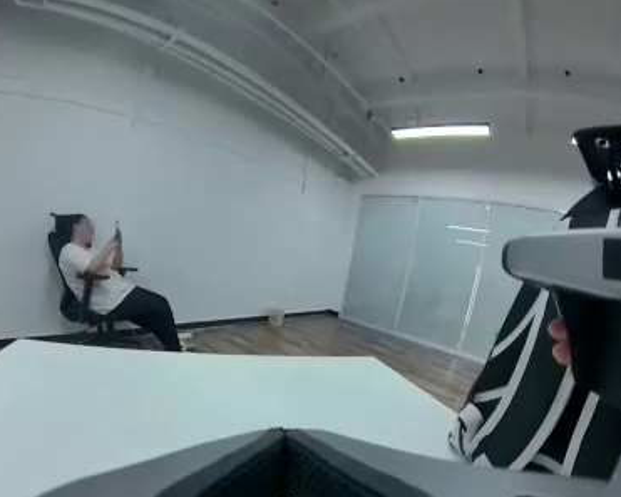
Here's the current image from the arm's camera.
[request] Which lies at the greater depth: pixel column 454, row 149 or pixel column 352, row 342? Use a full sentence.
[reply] Comparing pixel column 352, row 342 and pixel column 454, row 149, the more distant object is pixel column 454, row 149.
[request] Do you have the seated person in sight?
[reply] Yes
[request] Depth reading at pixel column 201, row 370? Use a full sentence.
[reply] Relative to the camera, pixel column 201, row 370 sits at a depth of 1.3 feet.
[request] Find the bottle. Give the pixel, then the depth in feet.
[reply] I can't answer that: there isn't a bottle in the photo.
